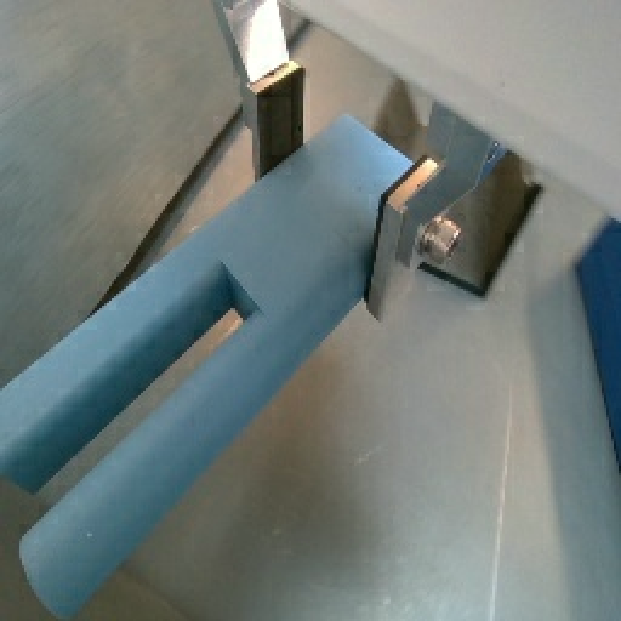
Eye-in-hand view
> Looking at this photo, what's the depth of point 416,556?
approx. 189 millimetres
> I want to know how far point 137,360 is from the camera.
approx. 111 millimetres
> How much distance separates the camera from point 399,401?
approx. 226 millimetres
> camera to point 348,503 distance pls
approx. 199 millimetres
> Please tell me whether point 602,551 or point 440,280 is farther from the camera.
point 440,280
